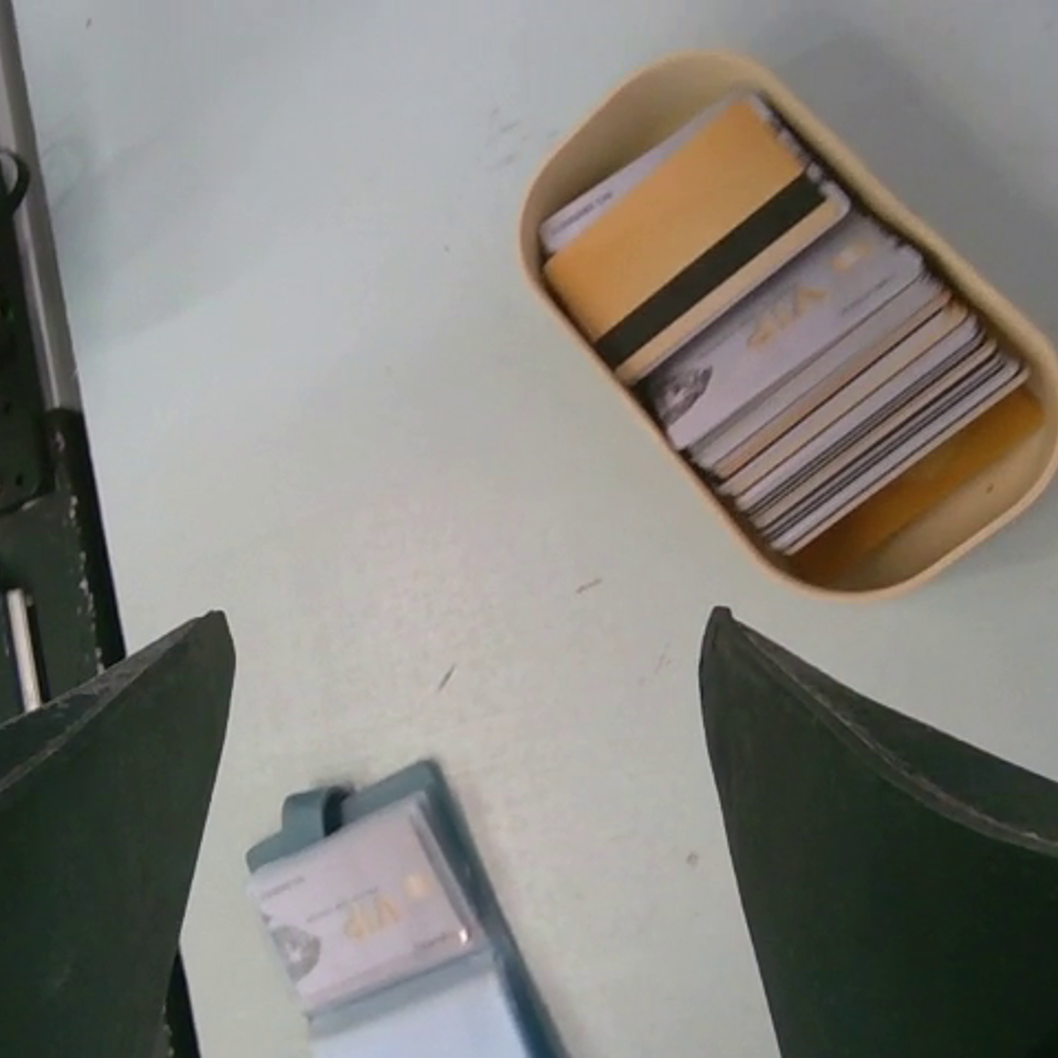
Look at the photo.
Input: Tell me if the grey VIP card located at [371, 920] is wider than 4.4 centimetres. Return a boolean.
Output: True
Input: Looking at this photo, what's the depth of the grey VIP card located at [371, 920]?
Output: Approx. 37.7 centimetres
